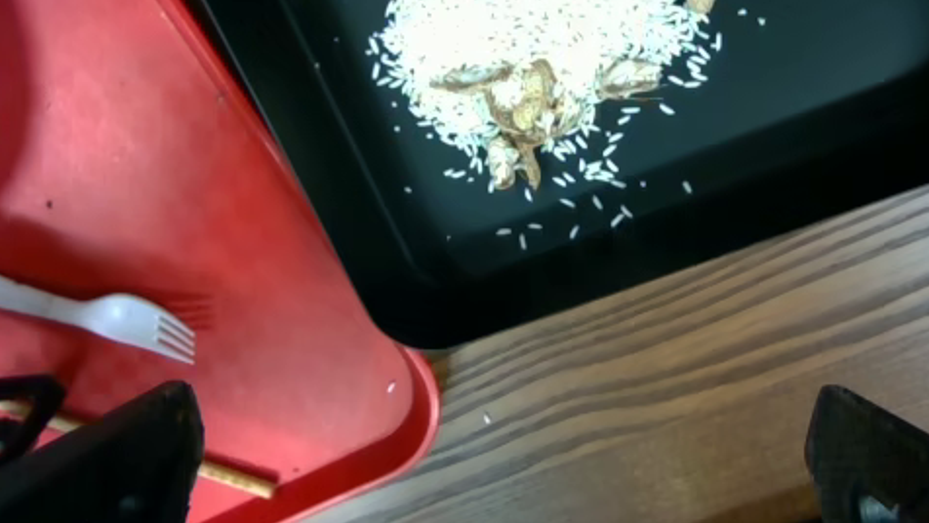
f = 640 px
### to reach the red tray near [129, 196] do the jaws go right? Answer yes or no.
No.

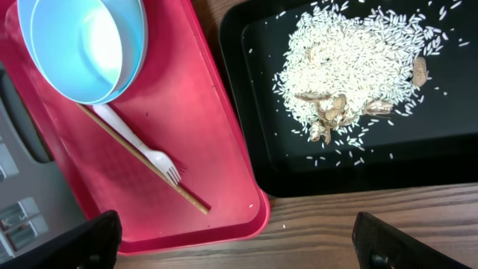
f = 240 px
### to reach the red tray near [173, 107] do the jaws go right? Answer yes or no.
No.

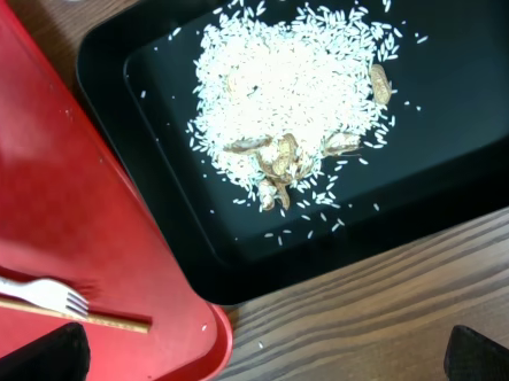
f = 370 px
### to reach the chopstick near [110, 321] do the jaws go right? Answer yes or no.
No.

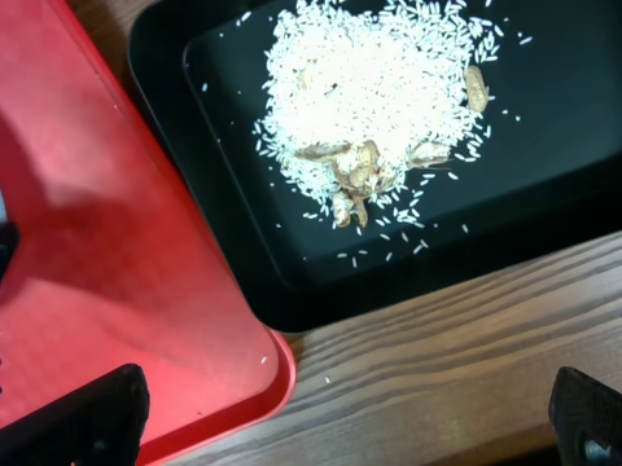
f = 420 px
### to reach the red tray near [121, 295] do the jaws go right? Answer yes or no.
No.

